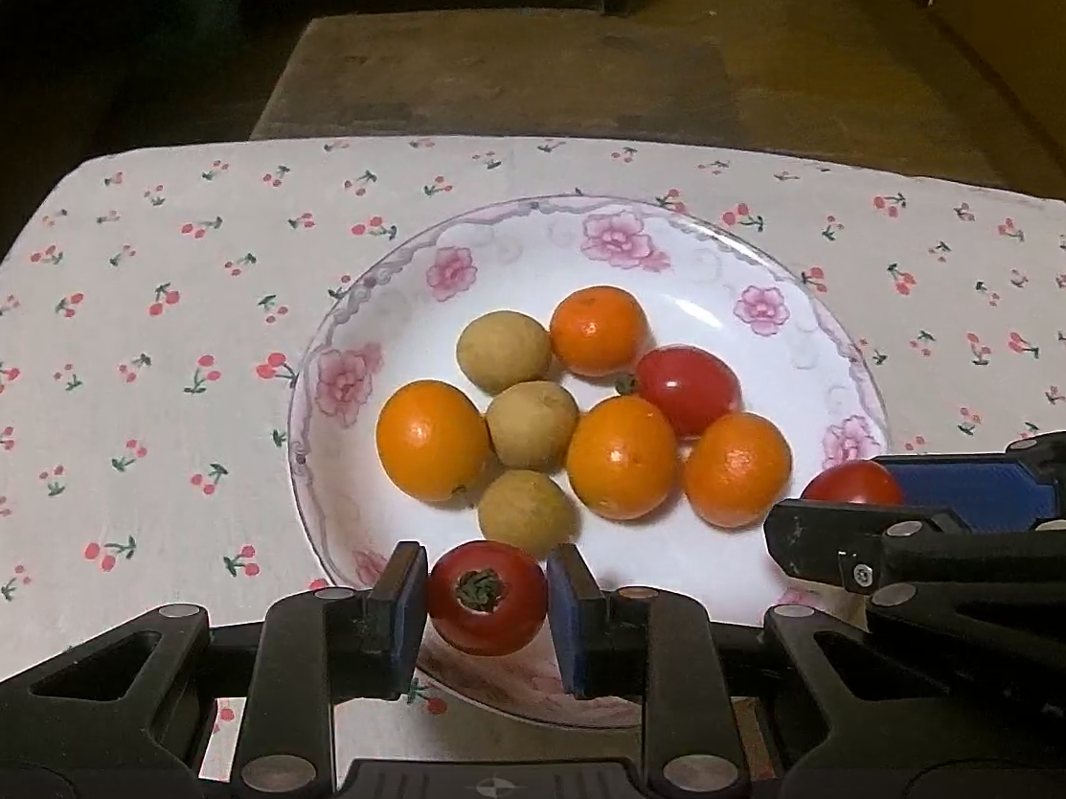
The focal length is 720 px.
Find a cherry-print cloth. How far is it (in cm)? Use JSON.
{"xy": [89, 466], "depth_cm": 23.3}
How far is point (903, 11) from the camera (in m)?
0.91
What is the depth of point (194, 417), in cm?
24.8
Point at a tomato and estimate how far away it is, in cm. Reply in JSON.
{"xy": [487, 595], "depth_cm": 14.5}
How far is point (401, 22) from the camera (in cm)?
43.0
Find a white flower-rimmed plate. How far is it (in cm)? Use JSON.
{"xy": [712, 292], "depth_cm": 25.9}
